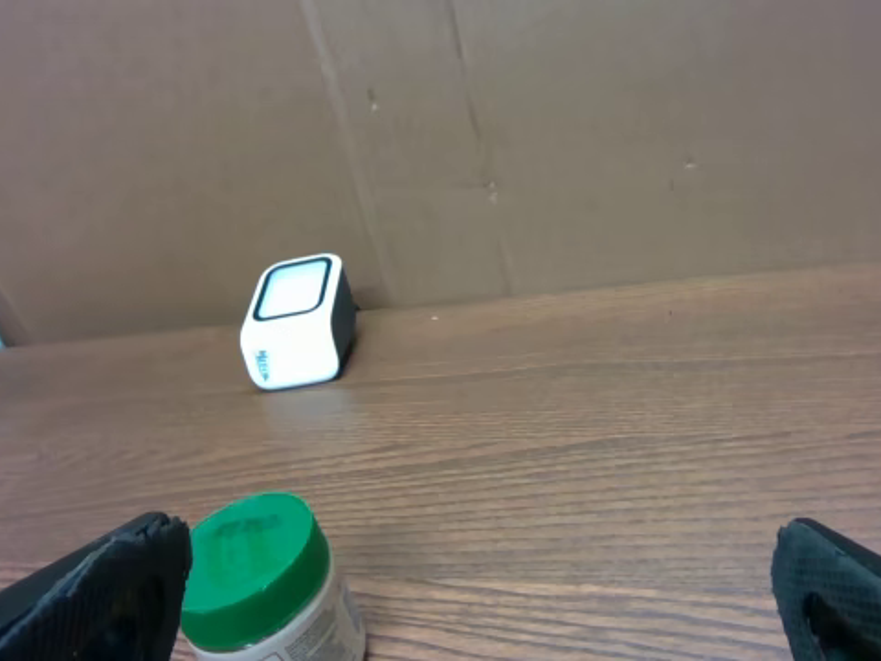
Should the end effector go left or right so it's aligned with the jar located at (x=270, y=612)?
left
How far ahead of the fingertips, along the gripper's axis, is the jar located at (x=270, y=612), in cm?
9
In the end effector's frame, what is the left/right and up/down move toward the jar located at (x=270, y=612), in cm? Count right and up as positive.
-9, -13
